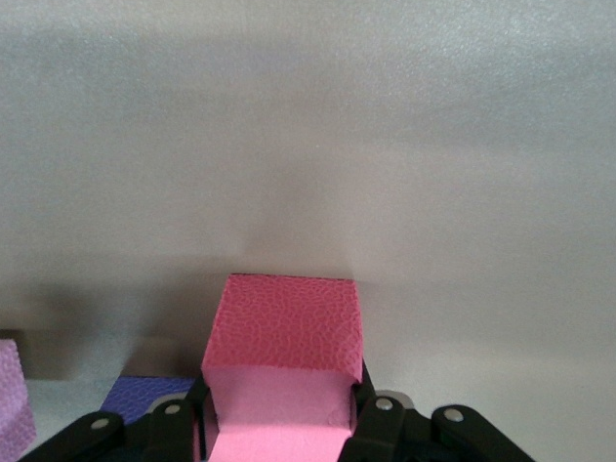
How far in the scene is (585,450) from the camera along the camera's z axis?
0.23 m

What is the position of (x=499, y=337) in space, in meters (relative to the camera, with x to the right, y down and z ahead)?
(0.098, 0.054, 0.191)

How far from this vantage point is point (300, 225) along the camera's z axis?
0.17 meters

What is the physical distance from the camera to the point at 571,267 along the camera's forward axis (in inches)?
6.82

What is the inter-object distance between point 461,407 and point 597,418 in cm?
17.2

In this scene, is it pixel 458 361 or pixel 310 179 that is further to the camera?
pixel 458 361

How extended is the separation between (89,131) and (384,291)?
0.14m

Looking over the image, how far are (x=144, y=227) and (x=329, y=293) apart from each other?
0.283 feet

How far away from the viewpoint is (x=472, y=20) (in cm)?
13.2

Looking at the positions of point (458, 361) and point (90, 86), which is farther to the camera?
point (458, 361)

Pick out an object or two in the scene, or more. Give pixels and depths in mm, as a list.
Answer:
- red block (283, 362): 120 mm

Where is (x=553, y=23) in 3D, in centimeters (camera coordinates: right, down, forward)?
(8.7, -7.3, 13.2)

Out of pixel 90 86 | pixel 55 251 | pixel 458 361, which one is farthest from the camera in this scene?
pixel 458 361

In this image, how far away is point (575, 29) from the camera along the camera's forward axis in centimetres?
13.3

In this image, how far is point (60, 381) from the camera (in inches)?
8.15

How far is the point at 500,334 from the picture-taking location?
0.19 m

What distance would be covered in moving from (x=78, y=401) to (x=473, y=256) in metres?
0.23

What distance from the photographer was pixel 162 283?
0.588 feet
